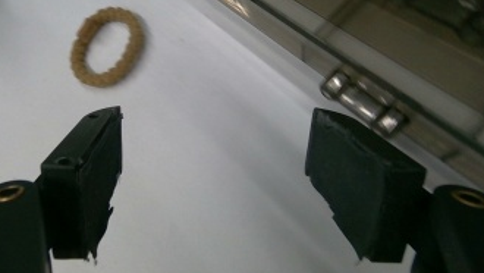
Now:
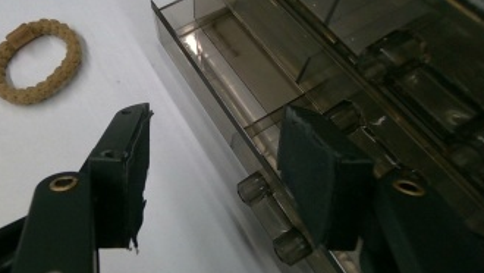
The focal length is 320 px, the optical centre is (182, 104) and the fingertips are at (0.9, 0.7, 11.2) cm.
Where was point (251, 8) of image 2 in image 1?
out of view
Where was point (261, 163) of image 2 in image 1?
[337, 57]
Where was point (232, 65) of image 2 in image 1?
out of view
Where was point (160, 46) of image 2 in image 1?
out of view
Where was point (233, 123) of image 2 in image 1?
[300, 35]
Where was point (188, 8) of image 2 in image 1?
out of view
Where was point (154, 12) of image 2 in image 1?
out of view
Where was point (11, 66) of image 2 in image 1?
[87, 58]
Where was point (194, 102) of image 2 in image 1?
[256, 34]
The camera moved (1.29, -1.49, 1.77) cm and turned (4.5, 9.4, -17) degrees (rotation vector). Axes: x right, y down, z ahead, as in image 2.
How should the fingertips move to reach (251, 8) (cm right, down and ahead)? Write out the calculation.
Match in image 1: out of view, so can't triangulate
Depth ≈ 11.5 cm
Right of the camera = (x − centre x) × depth ÷ focal length = (251 − 182) × 11.5 ÷ 320 = 2.5 cm
Down from the camera = (y − centre y) × depth ÷ focal length = (8 − 104) × 11.5 ÷ 320 = -3.5 cm
Offset = (right, down, depth) − fingertips = (2.5, -3.5, 11.5) − (0.9, 0.7, 11.2) = (1.6, -4.2, 0.3) cm
Between the fingers? no
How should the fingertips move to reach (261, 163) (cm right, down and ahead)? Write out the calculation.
Match in image 1: (337, 57)
Lens distortion: small
Without the rotation = (337, 57) rotated by (-4.5, -9.4, 17) degrees = (280, 121)
Shift in y = 121 − 163 = -42 px
Pixels from centre = 121 − 104 = 17 px
Depth = (focal length × move down − pixels from centre × move ahead) ÷ shift = (320 × (-1.49) − 17 × 1.77) ÷ (-42) = (-476.8 − 30.09) ÷ (-42) = -506.89 ÷ (-42) = 12.1 cm
Right of the camera = (x − centre x) × depth ÷ focal length = (261 − 182) × 12.1 ÷ 320 = 3.0 cm
Down from the camera = (y − centre y) × depth ÷ focal length = (163 − 104) × 12.1 ÷ 320 = 2.2 cm
Offset = (right, down, depth) − fingertips = (3.0, 2.2, 12.1) − (0.9, 0.7, 11.2) = (2.1, 1.5, 0.9) cm
Between the fingers? maybe
